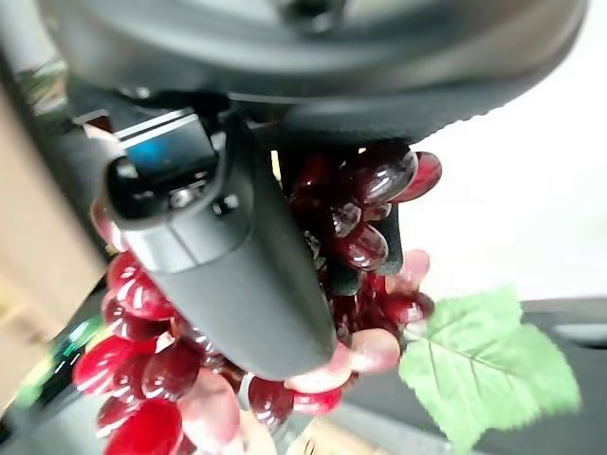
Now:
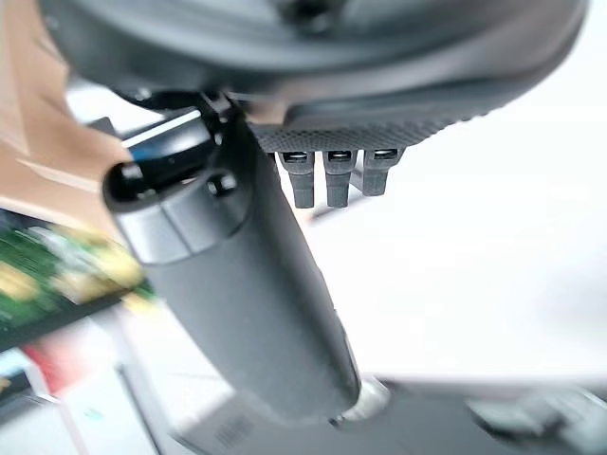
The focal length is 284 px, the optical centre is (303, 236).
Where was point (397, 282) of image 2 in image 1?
[470, 206]
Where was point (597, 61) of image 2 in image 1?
out of view
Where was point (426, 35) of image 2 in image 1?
on the gripper
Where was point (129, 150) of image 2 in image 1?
on the gripper
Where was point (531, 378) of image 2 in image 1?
out of view
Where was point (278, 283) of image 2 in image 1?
on the gripper
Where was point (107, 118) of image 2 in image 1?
on the gripper
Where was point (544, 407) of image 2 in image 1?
out of view
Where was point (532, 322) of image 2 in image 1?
out of view
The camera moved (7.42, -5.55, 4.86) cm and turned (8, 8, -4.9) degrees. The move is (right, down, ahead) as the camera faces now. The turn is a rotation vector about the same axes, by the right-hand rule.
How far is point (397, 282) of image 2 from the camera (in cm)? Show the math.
Same point in image 1: (470, 206)
Lens distortion: small
With the camera's turn undone = (470, 206) rotated by (-8, -8, 4.9) degrees = (420, 258)
Parallax in y = 258 - 282 = -24 px
Pixels from centre = 258 - 236 = 22 px
Depth = (focal length * move down - pixels from centre * move ahead) / parallax = (284 * (-5.55) - 22 * 4.86) / (-24) = (-1576.2 - 106.92) / (-24) = -1683.12 / (-24) = 70.1 cm
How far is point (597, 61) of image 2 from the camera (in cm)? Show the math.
Same point in image 1: out of view, so can't triangulate
Depth by eye ~ 37.2 cm
